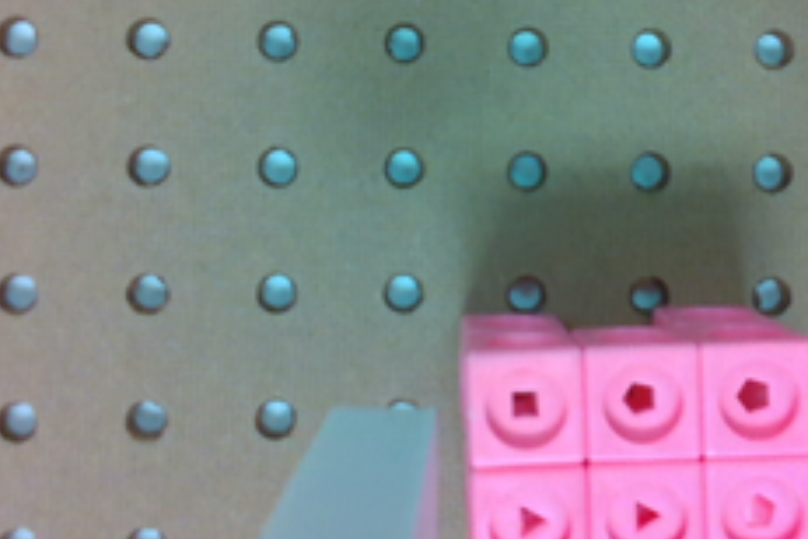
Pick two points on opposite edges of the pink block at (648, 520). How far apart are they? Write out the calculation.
Actual size ≈ 1.8 cm
Edges: (594, 523), (702, 519)
Size in pixels = √((702 − 594)² + (523 − 519)²) = 108 px
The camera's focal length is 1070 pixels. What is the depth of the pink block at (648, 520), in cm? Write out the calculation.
Distance from the camera = focal length × actual size ÷ size in pixels = 1070 × 1.8 ÷ 108 = 17.8 cm
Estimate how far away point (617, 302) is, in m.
0.220
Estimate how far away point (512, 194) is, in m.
0.219
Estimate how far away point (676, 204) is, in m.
0.221
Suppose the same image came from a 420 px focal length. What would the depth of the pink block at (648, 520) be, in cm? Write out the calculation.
Distance from the camera = focal length × actual size ÷ size in pixels = 420 × 1.8 ÷ 108 = 7.0 cm
